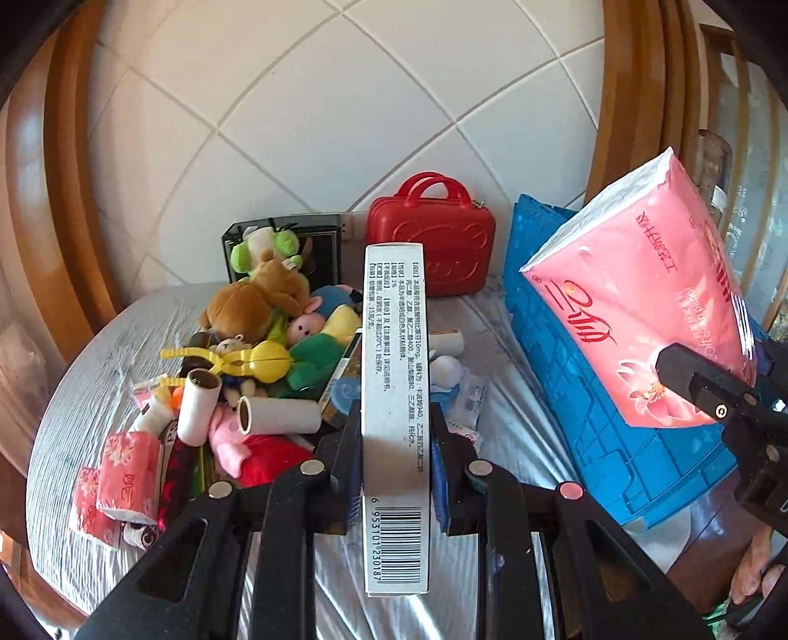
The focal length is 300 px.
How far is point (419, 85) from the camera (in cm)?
53.5
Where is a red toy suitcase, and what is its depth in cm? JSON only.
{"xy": [434, 237], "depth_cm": 61.8}
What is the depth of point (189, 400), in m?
0.29
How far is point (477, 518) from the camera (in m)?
0.06
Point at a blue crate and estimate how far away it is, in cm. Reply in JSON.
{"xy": [591, 394], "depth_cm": 30.5}
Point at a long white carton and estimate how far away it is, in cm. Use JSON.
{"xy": [394, 374], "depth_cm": 9.9}
